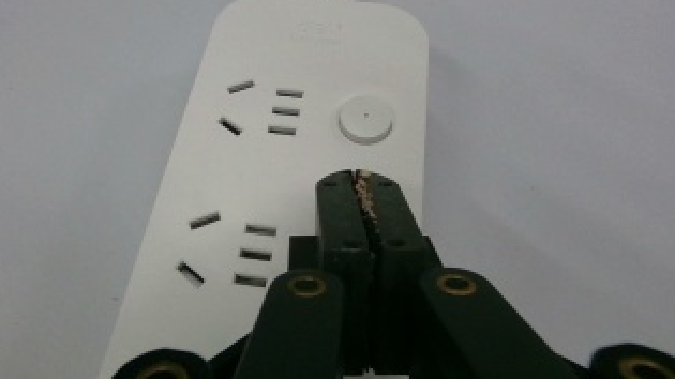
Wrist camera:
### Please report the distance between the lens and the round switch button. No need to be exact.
approx. 13 centimetres

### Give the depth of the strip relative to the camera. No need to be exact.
approx. 12 centimetres

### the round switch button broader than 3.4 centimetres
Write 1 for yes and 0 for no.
0

